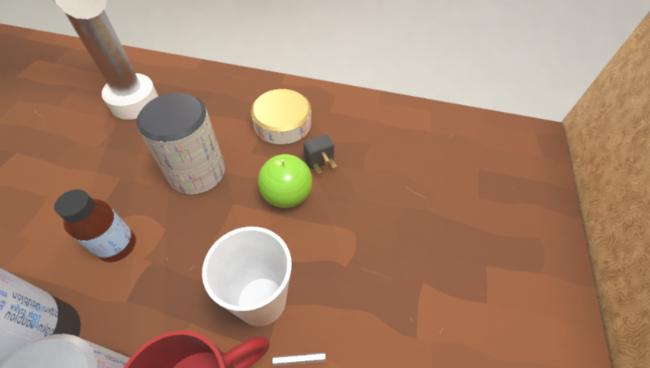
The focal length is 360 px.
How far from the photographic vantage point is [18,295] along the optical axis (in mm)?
289

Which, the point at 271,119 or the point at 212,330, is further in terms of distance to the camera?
the point at 271,119

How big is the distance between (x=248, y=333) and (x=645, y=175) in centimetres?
44.2

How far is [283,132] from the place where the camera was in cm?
48.6

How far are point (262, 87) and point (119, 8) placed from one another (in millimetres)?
2138

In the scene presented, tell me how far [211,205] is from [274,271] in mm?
138

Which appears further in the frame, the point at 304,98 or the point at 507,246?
the point at 304,98

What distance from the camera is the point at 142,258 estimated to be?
40.9 cm

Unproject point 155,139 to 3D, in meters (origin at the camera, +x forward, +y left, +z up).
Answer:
(0.372, 0.176, 0.046)

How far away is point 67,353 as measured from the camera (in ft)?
0.83

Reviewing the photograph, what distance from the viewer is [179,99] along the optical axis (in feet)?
1.32

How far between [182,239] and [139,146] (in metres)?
0.17

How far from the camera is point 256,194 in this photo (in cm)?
46.3

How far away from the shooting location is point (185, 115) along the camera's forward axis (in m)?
0.39

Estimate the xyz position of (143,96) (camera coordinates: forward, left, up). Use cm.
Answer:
(51.5, 26.1, 12.7)

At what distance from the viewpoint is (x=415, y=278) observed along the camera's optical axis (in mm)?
403

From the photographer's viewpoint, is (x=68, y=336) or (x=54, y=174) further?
(x=54, y=174)
